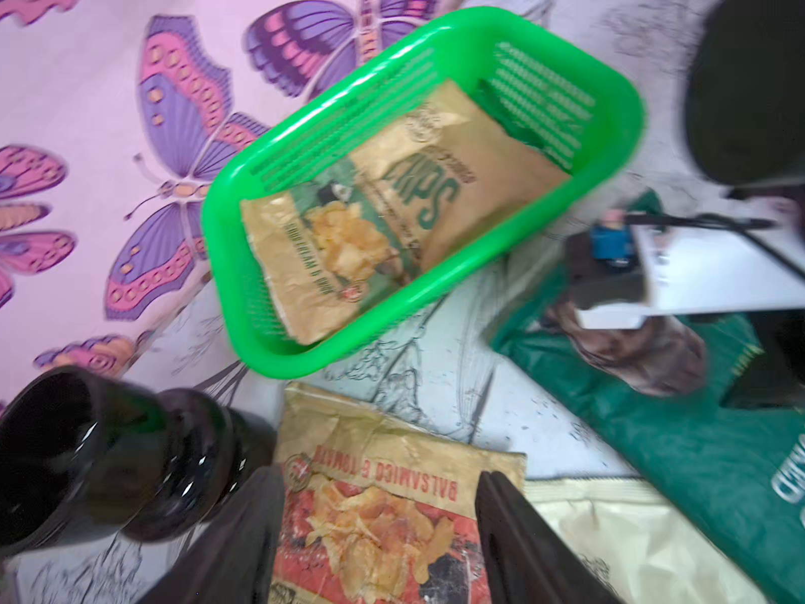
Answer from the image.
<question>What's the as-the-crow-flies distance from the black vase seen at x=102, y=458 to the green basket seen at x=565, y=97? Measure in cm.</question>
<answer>The distance is about 40.6 cm.</answer>
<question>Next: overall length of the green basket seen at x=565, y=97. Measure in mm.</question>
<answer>It's 359 mm long.</answer>
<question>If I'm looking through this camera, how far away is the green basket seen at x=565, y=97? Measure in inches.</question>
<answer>Roughly 11.5 in from the viewpoint.</answer>
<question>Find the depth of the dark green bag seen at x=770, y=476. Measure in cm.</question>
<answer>Somewhere near 19.8 cm.</answer>
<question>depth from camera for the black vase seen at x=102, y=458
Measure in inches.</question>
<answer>I'd estimate 7.0 in.</answer>
